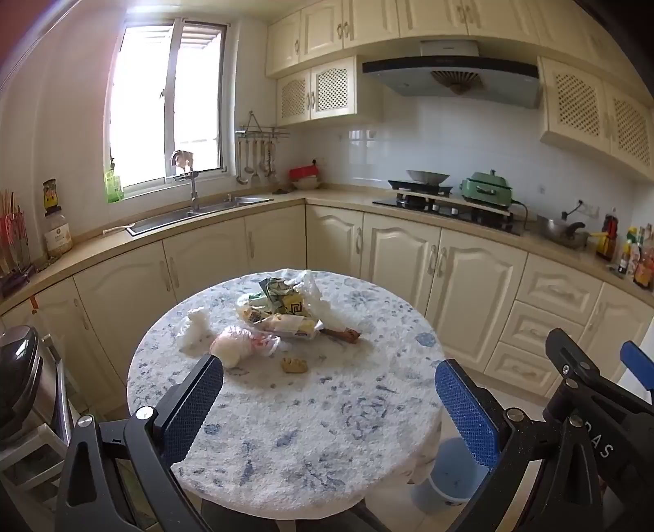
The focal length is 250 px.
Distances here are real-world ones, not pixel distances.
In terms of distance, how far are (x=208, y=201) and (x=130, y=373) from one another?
4.625 ft

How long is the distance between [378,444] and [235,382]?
0.705ft

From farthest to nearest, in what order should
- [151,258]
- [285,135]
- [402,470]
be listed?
[285,135], [151,258], [402,470]

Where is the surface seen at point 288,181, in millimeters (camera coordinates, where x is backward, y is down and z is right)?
(-1958, -863, -324)

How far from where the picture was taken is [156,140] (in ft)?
3.788

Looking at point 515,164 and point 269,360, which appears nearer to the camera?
point 269,360

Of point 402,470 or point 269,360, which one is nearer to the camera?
point 402,470

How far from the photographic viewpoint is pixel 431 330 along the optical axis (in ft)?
1.448

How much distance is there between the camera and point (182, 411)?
71mm

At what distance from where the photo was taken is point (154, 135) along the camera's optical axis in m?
1.131

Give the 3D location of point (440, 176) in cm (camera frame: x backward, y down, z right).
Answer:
(-110.4, -54.5, 56.2)

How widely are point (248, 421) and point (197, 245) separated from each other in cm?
94.0

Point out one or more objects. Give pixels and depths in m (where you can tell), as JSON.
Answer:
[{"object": "round table", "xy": [311, 430], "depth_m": 0.268}, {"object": "dark appliance", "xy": [21, 377]}, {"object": "pink-and-white plastic bag", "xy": [241, 346], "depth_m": 0.358}, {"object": "crumpled white tissue", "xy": [196, 325], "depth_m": 0.415}, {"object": "sink", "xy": [196, 215], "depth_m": 1.056}, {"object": "small tan scrap", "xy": [294, 365], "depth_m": 0.360}]

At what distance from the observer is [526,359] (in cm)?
89.1

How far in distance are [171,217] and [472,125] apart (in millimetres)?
1771

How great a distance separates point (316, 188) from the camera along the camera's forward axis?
1.983 meters

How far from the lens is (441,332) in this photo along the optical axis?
1171 mm

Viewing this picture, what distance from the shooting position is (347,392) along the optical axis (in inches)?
12.81
